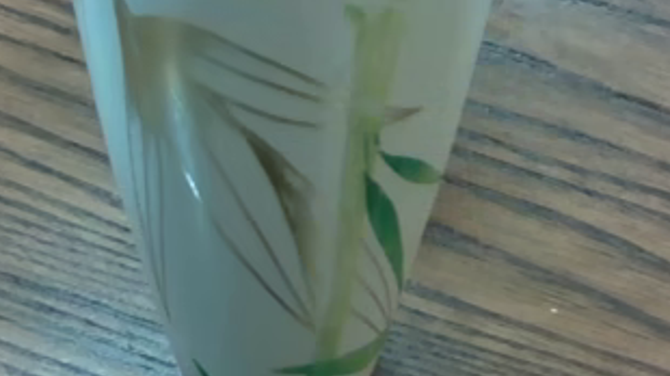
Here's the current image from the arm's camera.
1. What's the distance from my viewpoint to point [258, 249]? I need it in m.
0.067 m from the camera.
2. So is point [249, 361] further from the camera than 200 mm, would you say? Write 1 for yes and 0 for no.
0
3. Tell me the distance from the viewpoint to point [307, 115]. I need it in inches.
Roughly 2.6 in from the viewpoint.
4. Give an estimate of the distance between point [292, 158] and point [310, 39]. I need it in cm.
It comes to 1.1 cm.
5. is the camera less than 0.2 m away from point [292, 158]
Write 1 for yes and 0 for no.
1
